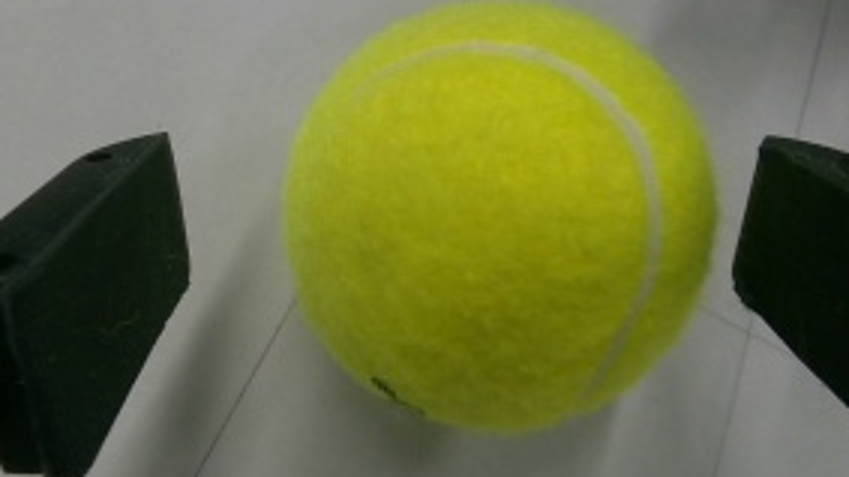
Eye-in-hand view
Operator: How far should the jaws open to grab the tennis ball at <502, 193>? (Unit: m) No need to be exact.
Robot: 0.06 meters
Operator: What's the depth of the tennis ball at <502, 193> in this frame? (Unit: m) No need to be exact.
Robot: 0.07 meters
